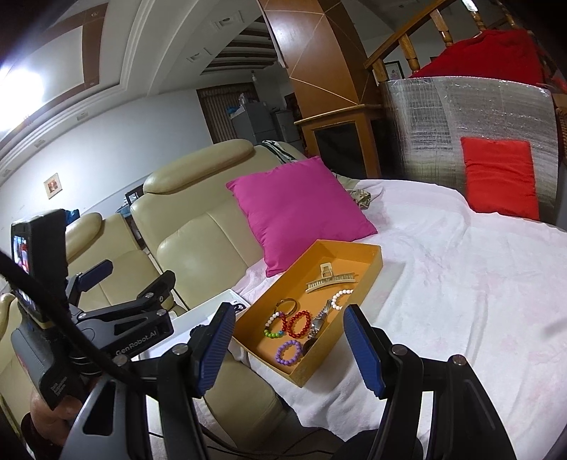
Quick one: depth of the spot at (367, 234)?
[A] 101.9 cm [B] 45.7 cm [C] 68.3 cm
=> C
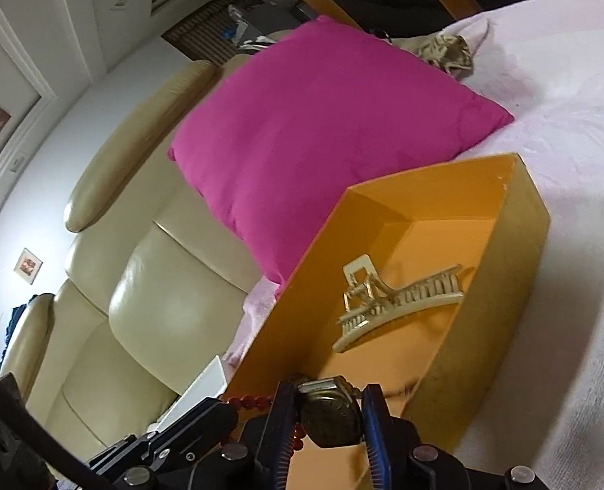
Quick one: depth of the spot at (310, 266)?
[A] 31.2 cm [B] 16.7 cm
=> A
